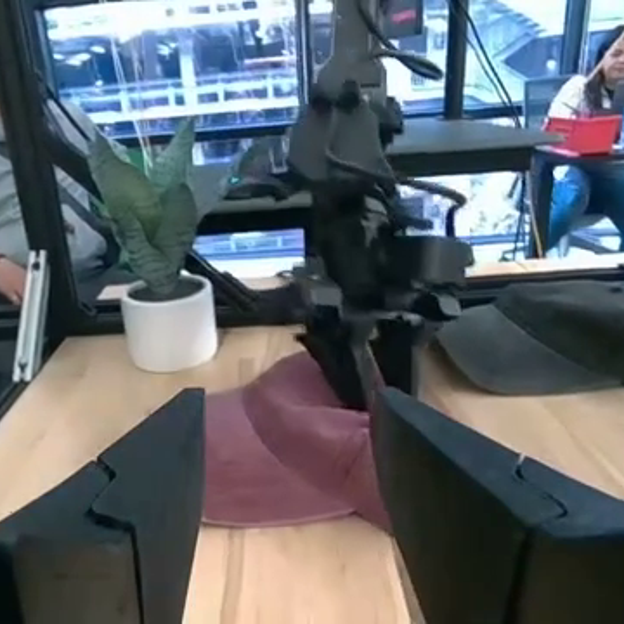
By how much, and which way, is the hat @ [567, 337] off to the side of the gripper? -> 26.0 cm right.
Forward gap along the gripper's pointing direction between gripper tips and the hat @ [567, 337]? -> 33.8 cm.
